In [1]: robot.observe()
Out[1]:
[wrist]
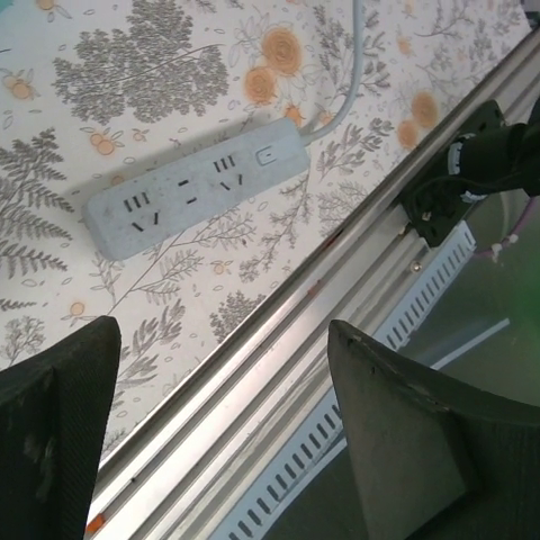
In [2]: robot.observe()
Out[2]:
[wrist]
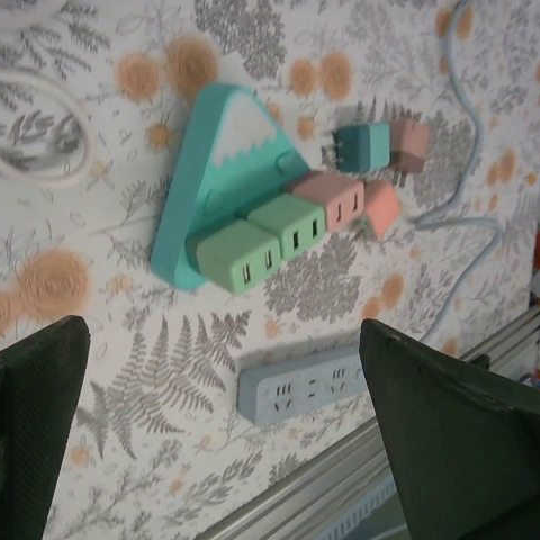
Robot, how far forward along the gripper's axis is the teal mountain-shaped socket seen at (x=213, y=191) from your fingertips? About 5.4 inches along the axis.
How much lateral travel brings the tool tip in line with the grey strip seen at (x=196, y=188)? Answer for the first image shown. Around 0.7 inches left.
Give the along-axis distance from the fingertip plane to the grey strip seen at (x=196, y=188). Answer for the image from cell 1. I'd say 5.9 inches.
